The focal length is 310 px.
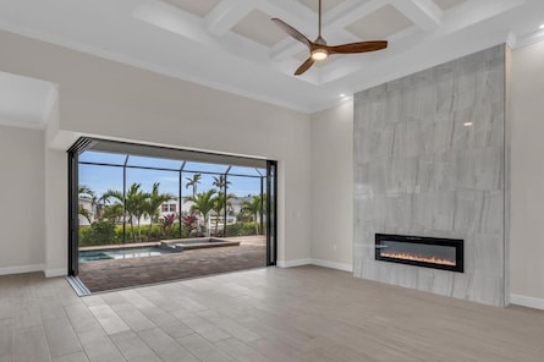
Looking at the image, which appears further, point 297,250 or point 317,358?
point 297,250

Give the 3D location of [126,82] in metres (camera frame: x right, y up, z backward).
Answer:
(-2.09, 1.41, -4.91)

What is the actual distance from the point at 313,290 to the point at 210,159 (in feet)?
15.7

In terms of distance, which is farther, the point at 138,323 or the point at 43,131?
the point at 43,131

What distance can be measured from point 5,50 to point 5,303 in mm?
3211

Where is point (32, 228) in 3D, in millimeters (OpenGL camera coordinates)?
(-4732, -977, -6626)

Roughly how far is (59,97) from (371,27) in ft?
14.2

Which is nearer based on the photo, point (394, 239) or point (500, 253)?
point (500, 253)

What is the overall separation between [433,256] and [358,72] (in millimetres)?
3169

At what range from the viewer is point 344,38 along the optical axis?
15.3ft

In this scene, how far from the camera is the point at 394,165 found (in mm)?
5181

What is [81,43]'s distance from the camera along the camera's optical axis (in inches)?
181

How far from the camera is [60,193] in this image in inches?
235

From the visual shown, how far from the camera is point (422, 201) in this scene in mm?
4740

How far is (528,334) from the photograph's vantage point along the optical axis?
9.46ft

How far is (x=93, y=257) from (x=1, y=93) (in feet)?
17.7

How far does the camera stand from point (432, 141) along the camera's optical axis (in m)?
4.69

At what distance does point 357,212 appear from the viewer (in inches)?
226

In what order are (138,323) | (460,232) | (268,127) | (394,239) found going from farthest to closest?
(268,127)
(394,239)
(460,232)
(138,323)

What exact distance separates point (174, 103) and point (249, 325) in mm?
3668

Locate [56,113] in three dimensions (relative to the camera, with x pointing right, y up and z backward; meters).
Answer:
(-2.98, 0.92, -4.76)

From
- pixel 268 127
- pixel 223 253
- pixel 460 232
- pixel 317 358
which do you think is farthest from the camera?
pixel 223 253

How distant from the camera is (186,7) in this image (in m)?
4.26
